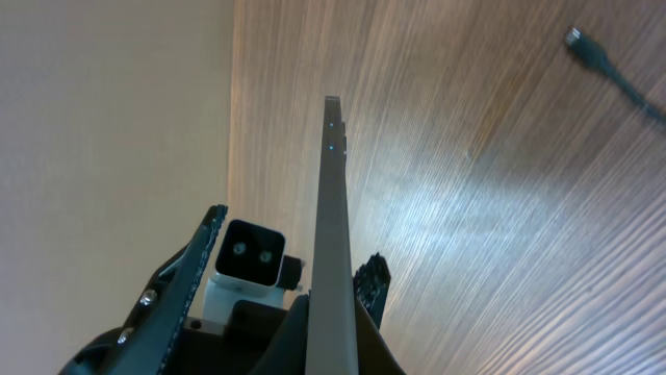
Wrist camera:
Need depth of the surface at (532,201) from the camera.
30.6 cm
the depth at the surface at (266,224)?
61.8 cm
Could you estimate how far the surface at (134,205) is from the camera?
52.5 cm
